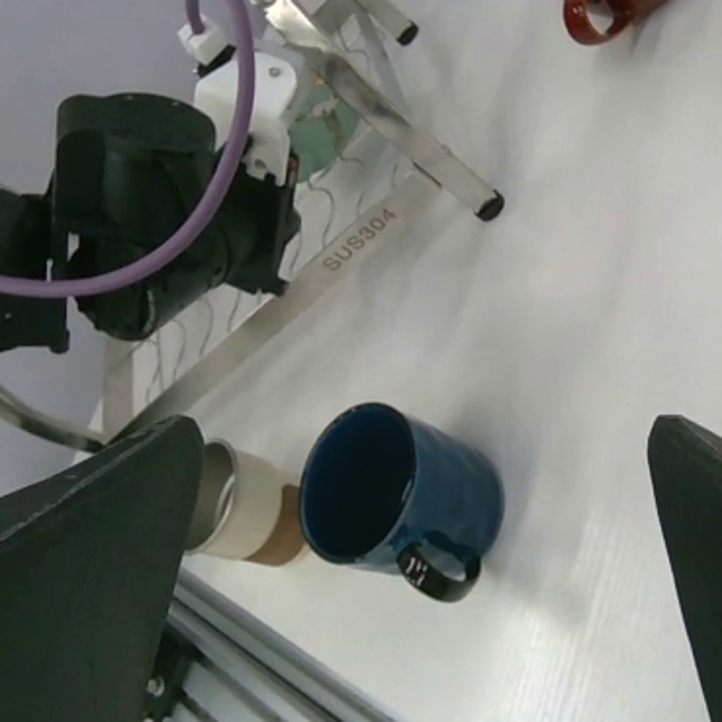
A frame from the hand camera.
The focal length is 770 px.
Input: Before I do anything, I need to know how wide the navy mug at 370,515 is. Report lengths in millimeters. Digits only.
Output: 79
